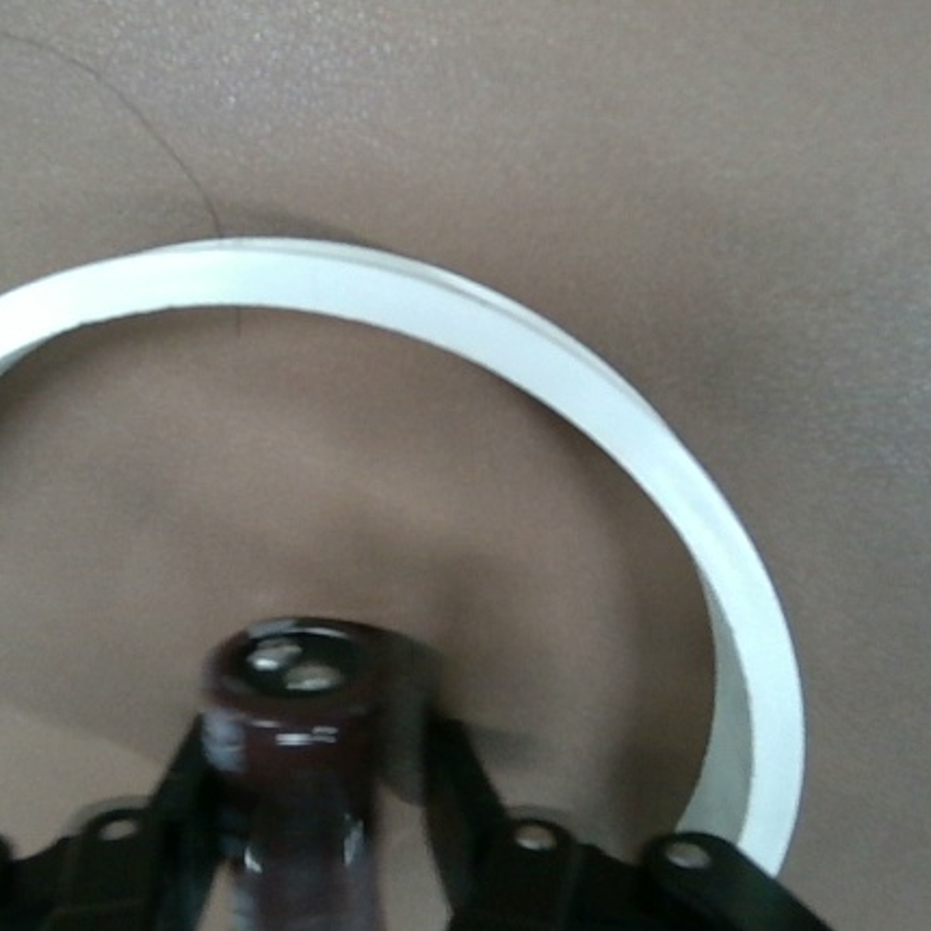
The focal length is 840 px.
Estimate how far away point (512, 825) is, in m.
0.117
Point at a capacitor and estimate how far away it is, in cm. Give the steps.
Position in the image: (295, 691)
Edges: (224, 800), (374, 805)
Size in the image = √((374 - 224)² + (805 - 800)²) = 150 px
Physical size ≈ 2.4 cm
Depth = focal length × physical size / size in the image = 840 × 2.4 / 150 = 13.4 cm
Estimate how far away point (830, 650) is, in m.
0.139
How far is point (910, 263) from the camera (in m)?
0.117
